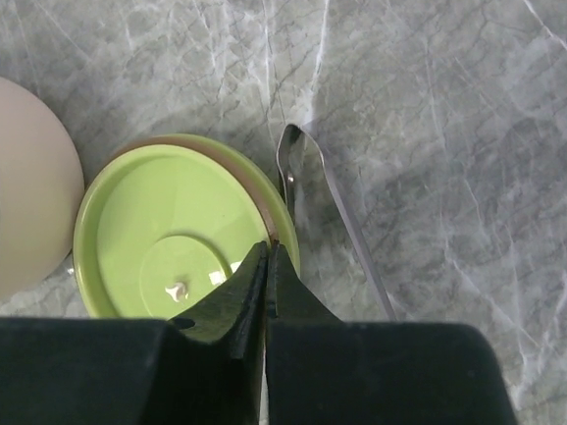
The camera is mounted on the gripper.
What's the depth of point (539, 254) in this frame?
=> 7.0 inches.
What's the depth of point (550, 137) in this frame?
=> 6.7 inches.
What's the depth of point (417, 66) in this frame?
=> 6.8 inches.
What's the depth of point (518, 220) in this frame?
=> 7.0 inches.
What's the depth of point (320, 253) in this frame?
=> 7.4 inches.
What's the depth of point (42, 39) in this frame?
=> 7.4 inches.
